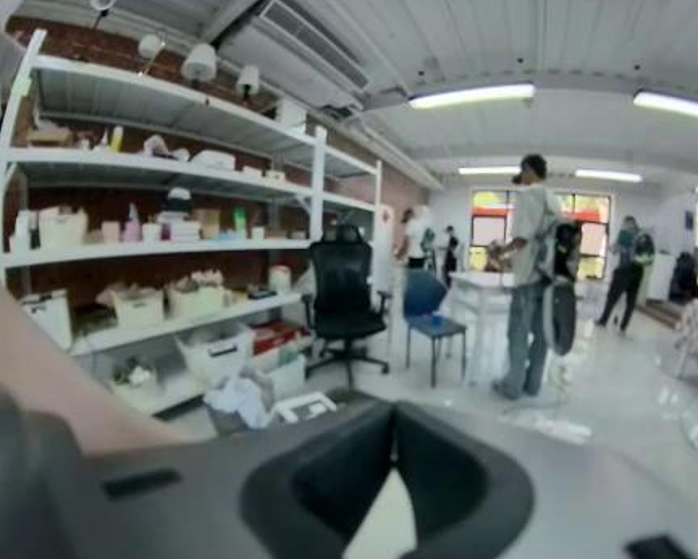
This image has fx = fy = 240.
Would you say the spot at pixel (582, 380) is behind the spot at pixel (330, 178), depth-wise, from the camera's view? Return a boolean. false
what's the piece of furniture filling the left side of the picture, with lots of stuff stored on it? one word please shelves
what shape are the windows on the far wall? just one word rectangular
Please tell me the depth of the point seen at (346, 296) as seen from the camera. Answer in meters. Roughly is fine. 2.0
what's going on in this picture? it's a wide-angle view of a bright workshop-like room with white storage shelves on the left, a couple of chairs in the middle, and several people standing around in the background.
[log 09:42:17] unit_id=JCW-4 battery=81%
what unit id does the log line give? the unit id in the log line is JCW-4.
How much farther than the spot at pixel (488, 383) is the spot at pixel (475, 193) from the camera? Answer in meters. Roughly is fine. 3.3
